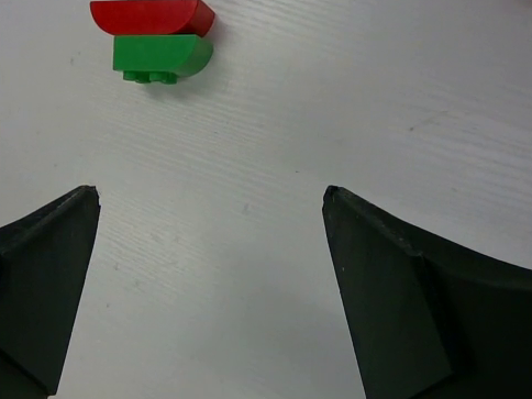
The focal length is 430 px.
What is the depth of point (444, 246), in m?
0.09
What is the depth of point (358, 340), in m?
0.11
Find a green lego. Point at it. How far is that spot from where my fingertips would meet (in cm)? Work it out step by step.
Where the fingertips would meet: pixel (208, 196), depth: about 14.9 cm
Green lego: pixel (147, 57), depth: about 22.7 cm
Ahead = object depth - fingertip depth = 22.7 - 14.9 = 7.8 cm
Right of the fingertips: about -3.2 cm
Down from the fingertips: about -6.2 cm
Distance = sqrt(ahead^2 + right^2 + down^2) = sqrt(7.8^2 + (-3.2)^2 + (-6.2)^2) = 10.5 cm
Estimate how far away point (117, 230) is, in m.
0.27
